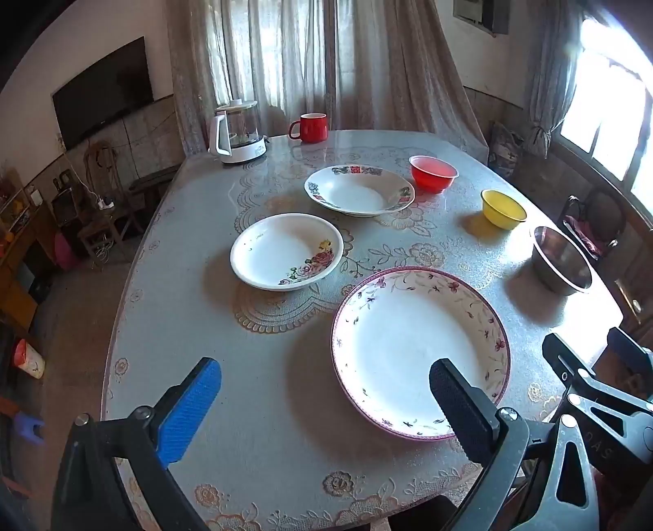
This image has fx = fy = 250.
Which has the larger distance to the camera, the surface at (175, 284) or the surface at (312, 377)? The surface at (175, 284).
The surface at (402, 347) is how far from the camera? About 25.7 centimetres.
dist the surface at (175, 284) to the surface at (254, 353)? About 17.4 centimetres.
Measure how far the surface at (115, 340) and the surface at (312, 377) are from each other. About 28.7 centimetres.
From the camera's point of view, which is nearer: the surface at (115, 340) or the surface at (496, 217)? The surface at (115, 340).
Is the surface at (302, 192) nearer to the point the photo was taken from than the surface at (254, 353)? No.
